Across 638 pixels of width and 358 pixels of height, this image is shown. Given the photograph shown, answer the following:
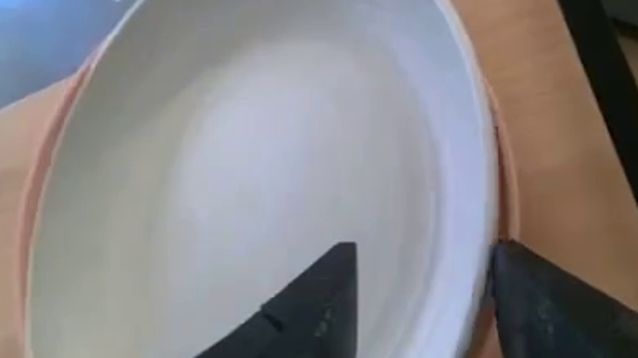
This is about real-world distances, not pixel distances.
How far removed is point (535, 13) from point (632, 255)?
9.4 cm

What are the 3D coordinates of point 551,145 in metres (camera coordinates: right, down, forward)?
(0.082, -0.012, 0.180)

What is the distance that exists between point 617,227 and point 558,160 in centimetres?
3.0

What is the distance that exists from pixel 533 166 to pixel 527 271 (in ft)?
0.350

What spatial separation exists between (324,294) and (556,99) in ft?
0.464

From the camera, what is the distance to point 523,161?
18.3 cm

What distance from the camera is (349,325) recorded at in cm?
8.6

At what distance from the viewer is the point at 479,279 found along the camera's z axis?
4.59 inches

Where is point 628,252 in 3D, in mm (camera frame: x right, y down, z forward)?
(101, 24, 163)

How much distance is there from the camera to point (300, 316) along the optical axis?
0.072m

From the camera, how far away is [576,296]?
0.247 ft

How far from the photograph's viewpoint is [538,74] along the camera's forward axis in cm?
18.7

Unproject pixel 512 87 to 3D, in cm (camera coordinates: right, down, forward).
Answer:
(7.1, -3.4, 19.0)

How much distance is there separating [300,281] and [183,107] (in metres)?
0.153

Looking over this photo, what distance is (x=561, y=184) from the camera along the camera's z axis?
176 mm

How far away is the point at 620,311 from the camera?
0.229 feet

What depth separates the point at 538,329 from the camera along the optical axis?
0.257ft

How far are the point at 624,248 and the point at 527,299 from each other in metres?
0.105
